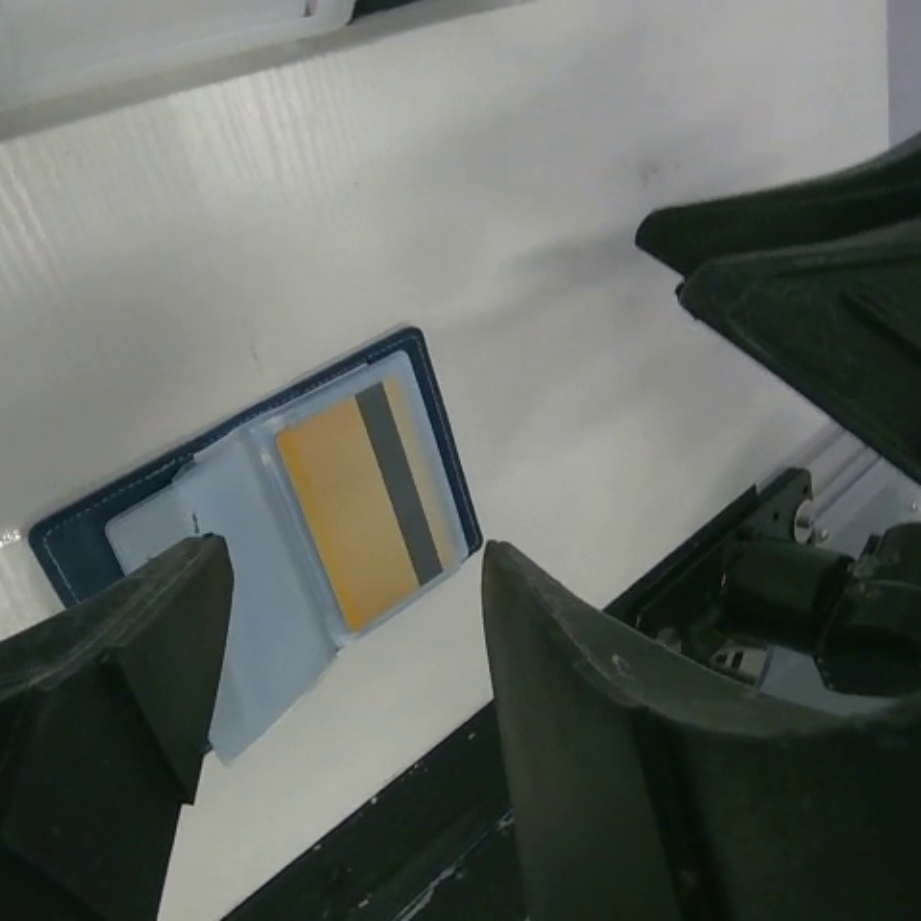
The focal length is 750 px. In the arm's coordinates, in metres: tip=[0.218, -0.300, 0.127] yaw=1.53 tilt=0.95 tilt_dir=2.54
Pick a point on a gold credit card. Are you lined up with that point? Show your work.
Gold credit card: at (355, 461)
Spot straight below the gripper: (150, 477)
Error right in the image ~ 0.075 m
Error up in the image ~ 0.001 m
Image right, in the arm's axes = (cos(yaw), sin(yaw)) = (cos(1.53), sin(1.53)) = (0.041, 0.999)
Image up, in the arm's axes = (-sin(yaw), cos(yaw)) = (-0.999, 0.041)
Move = error right * image right + error up * image up = 0.075 * (0.041, 0.999) + 0.001 * (-0.999, 0.041) = (0.002, 0.075) m
Target = tip + move = (0.218, -0.300) + (0.002, 0.075) = (0.220, -0.225) m
Distance to move = sqrt(0.002**2 + 0.075**2) = 0.075 m
Lined up (within 0.02 m)? 0.075 >= 0.02, so no
